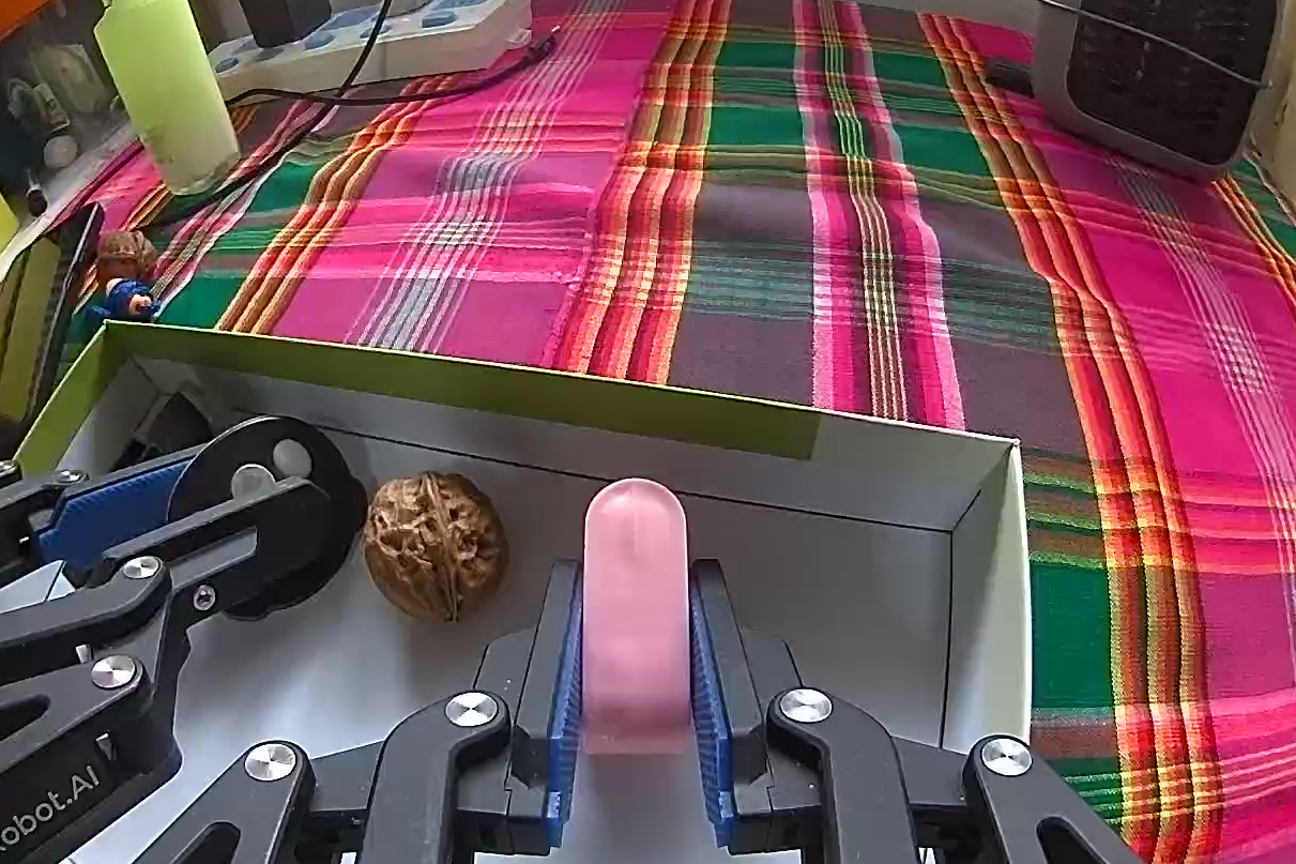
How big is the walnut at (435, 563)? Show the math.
Real span ≈ 2.9 cm
Endpoints: (435, 471), (435, 622)
Span in the image = 622 - 471 = 151 px
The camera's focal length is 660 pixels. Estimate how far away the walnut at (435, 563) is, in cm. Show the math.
Distance from the camera = focal length * real span / span in the image = 660 * 2.9 / 151 = 12.7 cm
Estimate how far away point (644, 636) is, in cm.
10.2
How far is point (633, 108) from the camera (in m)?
0.252
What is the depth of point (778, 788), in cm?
6.9
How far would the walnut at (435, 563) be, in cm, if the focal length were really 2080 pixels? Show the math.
Distance from the camera = focal length * real span / span in the image = 2080 * 2.9 / 151 = 39.9 cm
